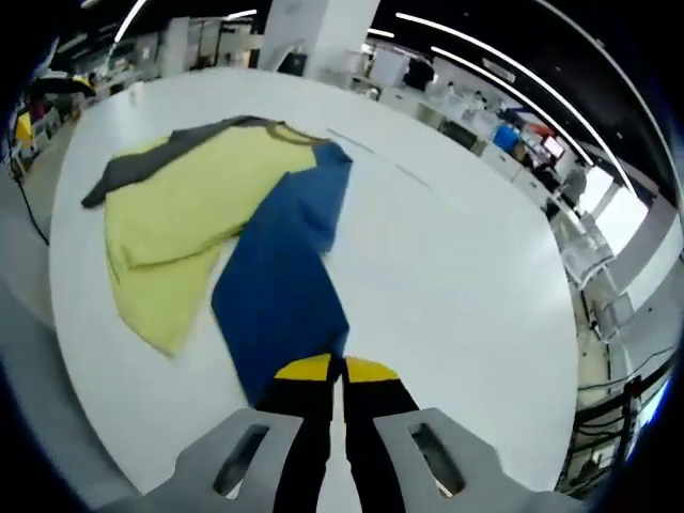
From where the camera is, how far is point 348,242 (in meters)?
0.242

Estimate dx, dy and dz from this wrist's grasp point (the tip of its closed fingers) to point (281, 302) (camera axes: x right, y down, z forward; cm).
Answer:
(-5.3, -2.2, 3.5)

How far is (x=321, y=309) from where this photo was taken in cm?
15.7

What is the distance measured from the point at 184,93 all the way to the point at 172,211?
76.4cm

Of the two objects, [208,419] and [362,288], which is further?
[362,288]

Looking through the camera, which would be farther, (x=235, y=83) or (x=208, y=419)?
(x=235, y=83)

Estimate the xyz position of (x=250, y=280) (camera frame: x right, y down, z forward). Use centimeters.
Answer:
(-7.1, 1.8, 17.5)

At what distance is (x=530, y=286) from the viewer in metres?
0.296

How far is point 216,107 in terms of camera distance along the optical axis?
1.443 feet

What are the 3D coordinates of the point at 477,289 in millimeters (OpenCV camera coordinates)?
(179, 40, 250)

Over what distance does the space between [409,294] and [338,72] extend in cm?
284.0

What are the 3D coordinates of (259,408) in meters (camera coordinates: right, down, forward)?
(-0.027, 0.052, 0.063)

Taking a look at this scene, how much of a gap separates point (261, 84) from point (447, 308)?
99.4 cm

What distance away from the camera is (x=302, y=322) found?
151 mm

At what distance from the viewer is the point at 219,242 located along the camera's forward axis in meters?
0.197

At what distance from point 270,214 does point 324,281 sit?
95mm

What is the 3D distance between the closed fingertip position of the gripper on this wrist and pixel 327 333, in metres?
0.024

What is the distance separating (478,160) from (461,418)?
2.914 feet

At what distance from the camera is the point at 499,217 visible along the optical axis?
424 mm

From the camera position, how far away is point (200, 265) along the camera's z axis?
0.574ft

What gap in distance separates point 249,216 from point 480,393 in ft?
0.978

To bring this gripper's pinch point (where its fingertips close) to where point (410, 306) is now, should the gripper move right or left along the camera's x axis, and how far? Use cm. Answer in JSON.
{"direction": "right", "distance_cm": 6.0}

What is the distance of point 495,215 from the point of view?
42.1 cm

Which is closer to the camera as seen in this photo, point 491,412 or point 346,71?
point 491,412

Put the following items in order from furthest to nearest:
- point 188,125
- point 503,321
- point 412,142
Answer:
1. point 412,142
2. point 188,125
3. point 503,321

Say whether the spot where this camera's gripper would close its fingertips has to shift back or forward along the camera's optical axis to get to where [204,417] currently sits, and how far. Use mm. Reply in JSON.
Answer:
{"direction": "back", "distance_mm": 21}

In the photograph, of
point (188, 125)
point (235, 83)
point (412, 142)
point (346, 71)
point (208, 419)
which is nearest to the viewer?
point (208, 419)
